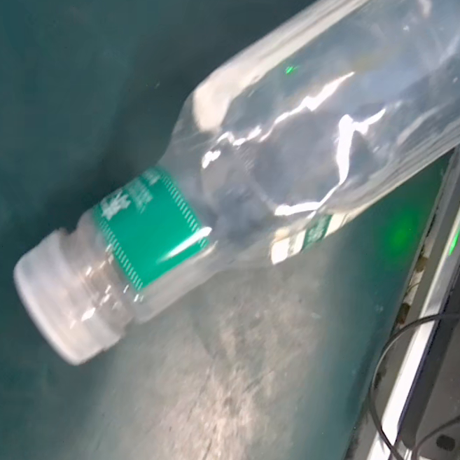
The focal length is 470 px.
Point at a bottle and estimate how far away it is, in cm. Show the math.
Pixel: (347, 100)
Edges: (267, 35), (378, 198)
Size in the image = √((378 − 267)² + (198 − 35)²) = 197 px
Actual size ≈ 5.9 cm
Depth = focal length × actual size / size in the image = 470 × 5.9 / 197 = 14.1 cm
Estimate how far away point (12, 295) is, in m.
0.18
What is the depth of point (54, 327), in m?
0.14
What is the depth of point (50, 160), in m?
0.18
